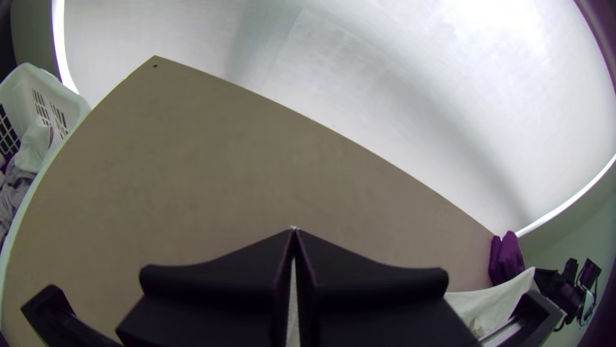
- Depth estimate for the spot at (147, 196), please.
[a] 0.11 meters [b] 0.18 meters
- [b] 0.18 meters
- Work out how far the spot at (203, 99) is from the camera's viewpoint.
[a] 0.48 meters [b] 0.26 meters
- [b] 0.26 meters
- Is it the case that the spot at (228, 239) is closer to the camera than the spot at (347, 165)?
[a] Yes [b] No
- [a] Yes
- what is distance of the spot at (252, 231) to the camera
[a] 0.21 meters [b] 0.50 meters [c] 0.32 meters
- [a] 0.21 meters
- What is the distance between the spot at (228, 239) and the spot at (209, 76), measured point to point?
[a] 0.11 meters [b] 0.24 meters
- [b] 0.24 meters
